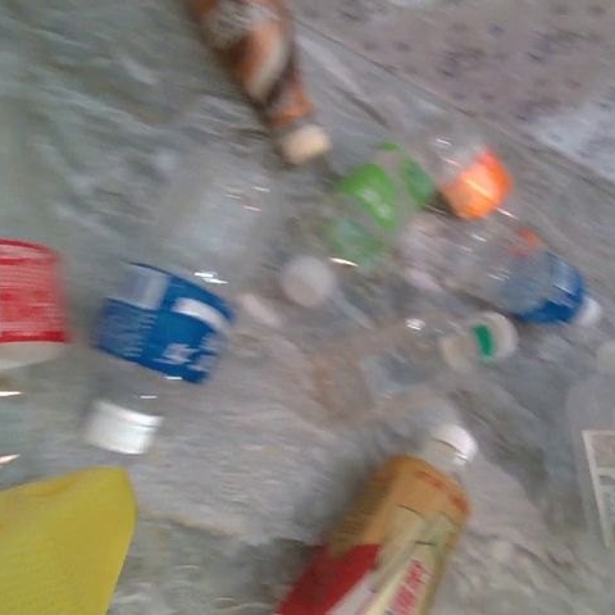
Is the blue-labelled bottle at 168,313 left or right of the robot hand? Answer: left
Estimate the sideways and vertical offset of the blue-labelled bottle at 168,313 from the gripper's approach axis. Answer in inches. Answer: 3.9 inches left and 1.4 inches down
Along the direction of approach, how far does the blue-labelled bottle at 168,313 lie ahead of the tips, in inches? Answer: 5.8 inches
